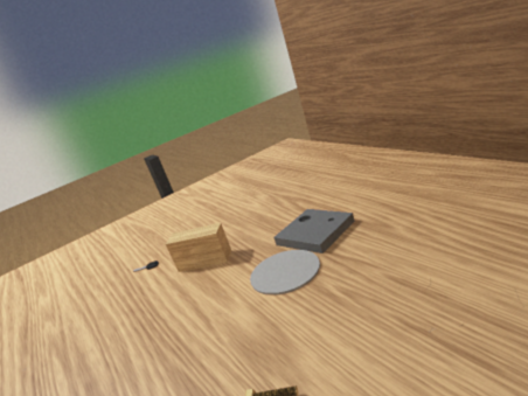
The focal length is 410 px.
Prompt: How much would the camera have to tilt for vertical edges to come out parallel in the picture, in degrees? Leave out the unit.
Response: 22

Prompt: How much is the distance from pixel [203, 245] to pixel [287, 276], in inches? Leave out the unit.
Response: 6

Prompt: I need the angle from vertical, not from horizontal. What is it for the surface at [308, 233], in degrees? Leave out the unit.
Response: 90

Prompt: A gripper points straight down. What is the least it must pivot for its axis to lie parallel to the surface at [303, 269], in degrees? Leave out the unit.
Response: 90

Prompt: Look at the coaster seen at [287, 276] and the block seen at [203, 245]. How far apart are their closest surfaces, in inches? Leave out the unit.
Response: 3

